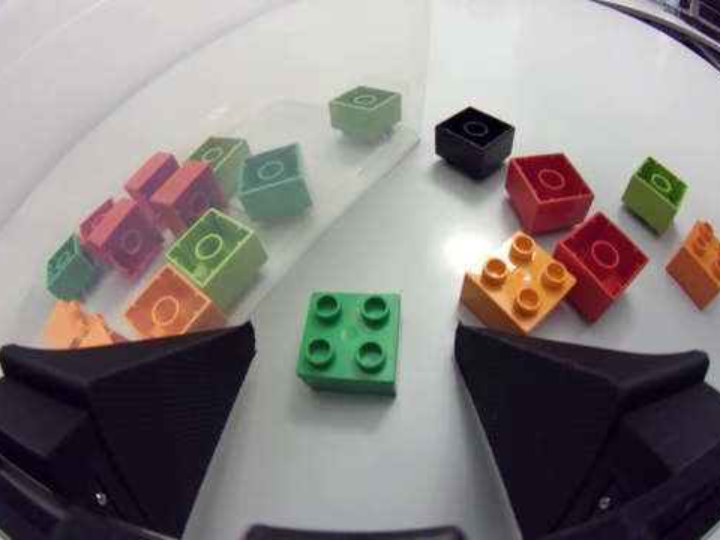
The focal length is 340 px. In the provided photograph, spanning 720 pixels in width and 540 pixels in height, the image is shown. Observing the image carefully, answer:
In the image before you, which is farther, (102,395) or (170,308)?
(170,308)

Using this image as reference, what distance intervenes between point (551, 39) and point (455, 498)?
44.4 centimetres

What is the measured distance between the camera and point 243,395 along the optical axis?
0.119 meters

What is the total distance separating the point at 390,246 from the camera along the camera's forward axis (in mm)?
150

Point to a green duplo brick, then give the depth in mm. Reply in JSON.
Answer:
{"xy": [351, 344], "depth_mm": 107}

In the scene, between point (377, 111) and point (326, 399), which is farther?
point (377, 111)

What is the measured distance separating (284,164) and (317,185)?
2.5 centimetres

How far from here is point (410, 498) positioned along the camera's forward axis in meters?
0.092

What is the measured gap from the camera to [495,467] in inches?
3.66

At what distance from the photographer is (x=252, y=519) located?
0.091 m

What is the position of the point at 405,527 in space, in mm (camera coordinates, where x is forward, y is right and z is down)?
(86, 15, 83)

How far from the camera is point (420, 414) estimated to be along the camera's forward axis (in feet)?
0.355

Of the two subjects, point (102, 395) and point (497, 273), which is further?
point (497, 273)

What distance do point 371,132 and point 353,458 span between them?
0.435ft

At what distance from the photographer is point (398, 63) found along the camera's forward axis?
132 mm

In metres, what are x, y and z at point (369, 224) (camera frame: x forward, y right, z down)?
(0.159, 0.005, -0.022)

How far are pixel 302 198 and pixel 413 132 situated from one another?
8.7cm

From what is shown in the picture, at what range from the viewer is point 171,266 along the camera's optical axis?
8.9 centimetres
